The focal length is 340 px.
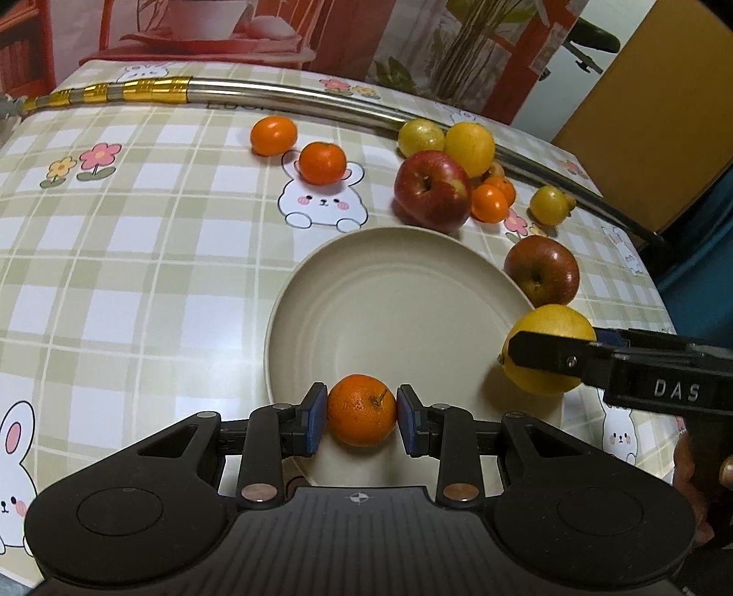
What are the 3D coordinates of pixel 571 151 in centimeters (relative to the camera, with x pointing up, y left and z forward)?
(32.9, -43.7, 56.0)

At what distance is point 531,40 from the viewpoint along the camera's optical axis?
479 mm

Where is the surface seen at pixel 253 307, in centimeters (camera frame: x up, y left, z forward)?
(0.1, 6.1, 19.1)

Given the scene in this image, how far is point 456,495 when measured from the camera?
0.060 metres

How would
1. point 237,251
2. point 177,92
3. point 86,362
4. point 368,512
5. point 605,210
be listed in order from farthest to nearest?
point 605,210 → point 177,92 → point 237,251 → point 86,362 → point 368,512

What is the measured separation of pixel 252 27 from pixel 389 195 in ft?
1.493

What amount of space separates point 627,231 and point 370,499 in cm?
63.8

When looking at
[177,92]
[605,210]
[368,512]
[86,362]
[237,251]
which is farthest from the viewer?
[605,210]

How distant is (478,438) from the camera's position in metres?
0.090

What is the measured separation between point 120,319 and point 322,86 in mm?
349

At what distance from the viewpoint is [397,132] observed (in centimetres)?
32.4

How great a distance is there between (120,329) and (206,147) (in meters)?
0.169

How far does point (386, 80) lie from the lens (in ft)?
1.849

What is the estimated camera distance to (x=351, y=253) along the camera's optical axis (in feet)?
0.680

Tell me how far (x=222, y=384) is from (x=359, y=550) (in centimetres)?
13.7

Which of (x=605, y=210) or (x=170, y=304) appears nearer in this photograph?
(x=170, y=304)

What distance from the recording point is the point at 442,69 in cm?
55.0

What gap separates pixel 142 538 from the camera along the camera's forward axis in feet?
0.135

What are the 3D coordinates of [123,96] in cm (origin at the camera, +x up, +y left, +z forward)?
(21.8, 24.1, 23.7)

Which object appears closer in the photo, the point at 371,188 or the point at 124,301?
the point at 124,301

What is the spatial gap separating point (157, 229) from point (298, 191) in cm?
10.7

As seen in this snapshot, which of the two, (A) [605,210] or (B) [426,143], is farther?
(A) [605,210]

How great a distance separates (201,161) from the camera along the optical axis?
23.4cm
